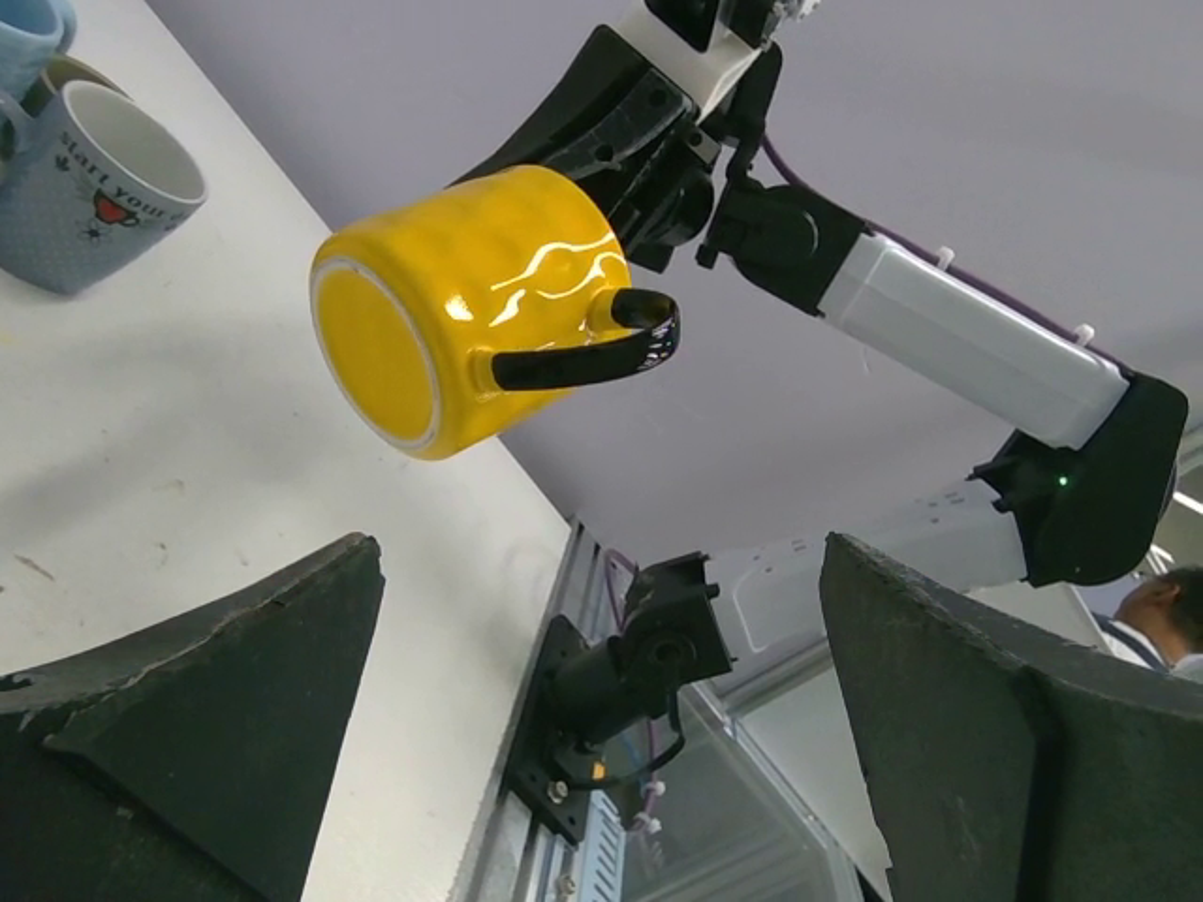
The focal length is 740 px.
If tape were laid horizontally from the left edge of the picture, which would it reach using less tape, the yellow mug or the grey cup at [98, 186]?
the grey cup
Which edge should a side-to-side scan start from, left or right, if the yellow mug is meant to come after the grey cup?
left
